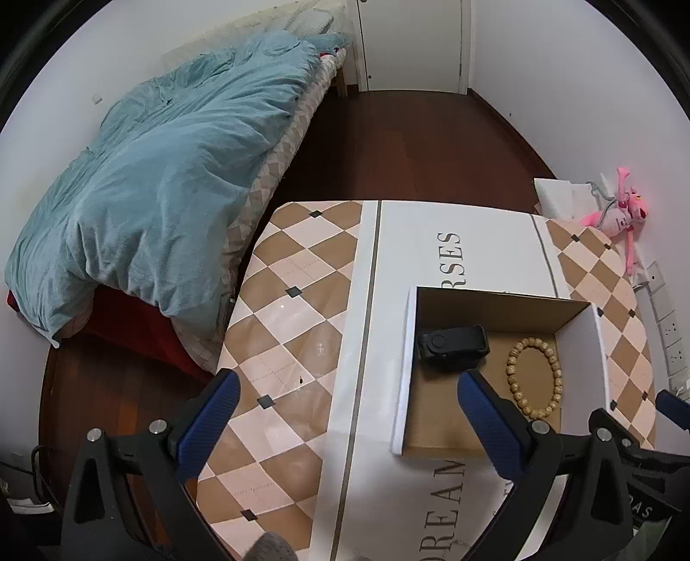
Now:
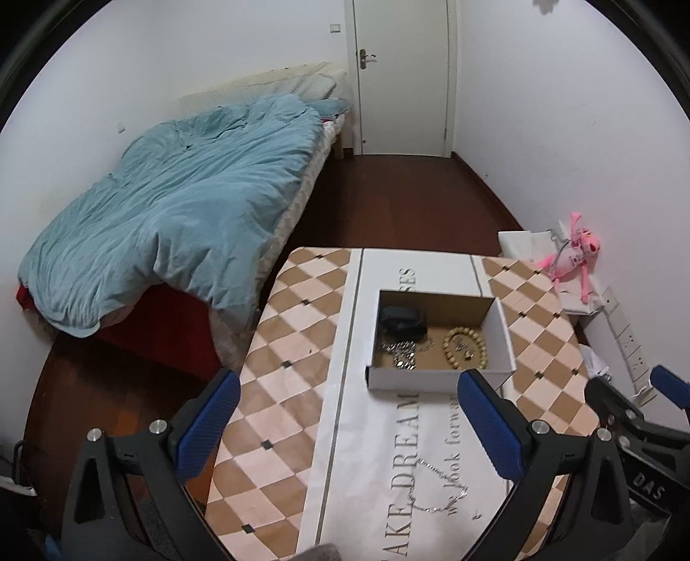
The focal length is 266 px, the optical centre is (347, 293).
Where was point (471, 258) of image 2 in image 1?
[532, 219]
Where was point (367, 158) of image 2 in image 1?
[374, 94]
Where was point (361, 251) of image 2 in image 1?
[378, 204]
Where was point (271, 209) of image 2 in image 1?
[242, 154]
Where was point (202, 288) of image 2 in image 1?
[144, 289]
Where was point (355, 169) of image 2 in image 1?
[362, 106]
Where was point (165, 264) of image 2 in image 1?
[95, 262]
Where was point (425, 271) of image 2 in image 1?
[472, 237]
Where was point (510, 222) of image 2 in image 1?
[540, 167]
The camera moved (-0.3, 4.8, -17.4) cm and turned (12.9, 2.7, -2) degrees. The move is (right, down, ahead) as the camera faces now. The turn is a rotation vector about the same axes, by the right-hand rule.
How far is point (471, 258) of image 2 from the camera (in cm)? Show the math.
In image 1: (532, 219)
Lens distortion: too large to triangulate
Depth by eye ≈ 50.7 cm
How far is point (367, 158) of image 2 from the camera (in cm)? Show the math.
In image 1: (374, 94)
Lens distortion: too large to triangulate
Depth by eye ≈ 219.6 cm
